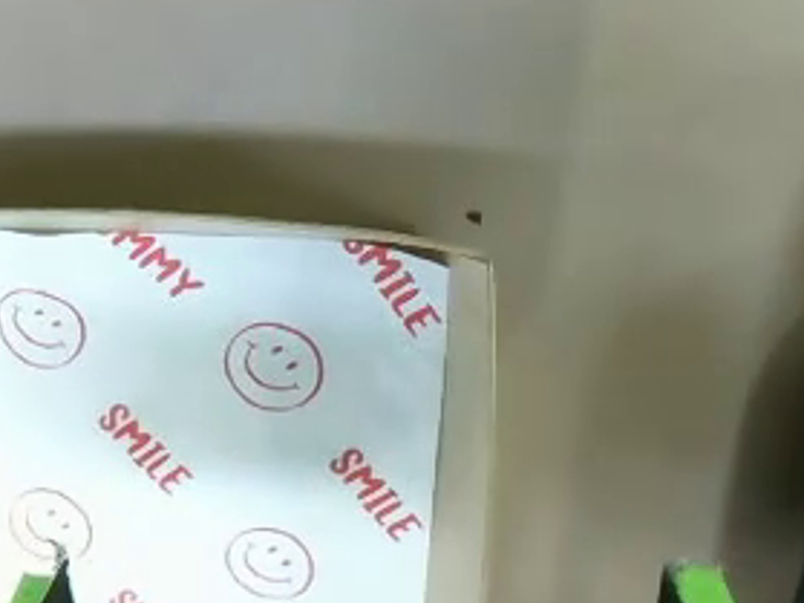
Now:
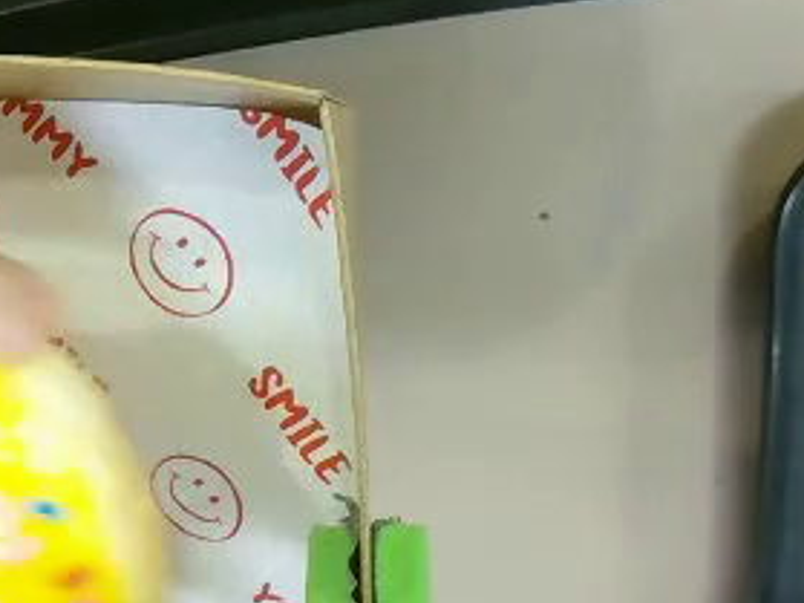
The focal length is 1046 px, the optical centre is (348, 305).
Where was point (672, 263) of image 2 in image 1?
[684, 332]
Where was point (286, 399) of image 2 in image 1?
moved
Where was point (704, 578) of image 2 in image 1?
out of view
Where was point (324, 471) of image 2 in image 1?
moved
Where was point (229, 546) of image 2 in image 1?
moved
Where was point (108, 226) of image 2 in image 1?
moved
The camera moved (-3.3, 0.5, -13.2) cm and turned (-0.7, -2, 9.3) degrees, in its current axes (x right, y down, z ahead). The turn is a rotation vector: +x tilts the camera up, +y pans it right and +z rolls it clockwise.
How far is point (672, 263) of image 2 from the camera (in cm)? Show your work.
In image 1: (684, 332)
Lens distortion: too large to triangulate
Estimated depth ≈ 31.0 cm
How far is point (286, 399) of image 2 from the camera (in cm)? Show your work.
In image 1: it moved, so can't triangulate
Estimated depth ≈ 15.0 cm
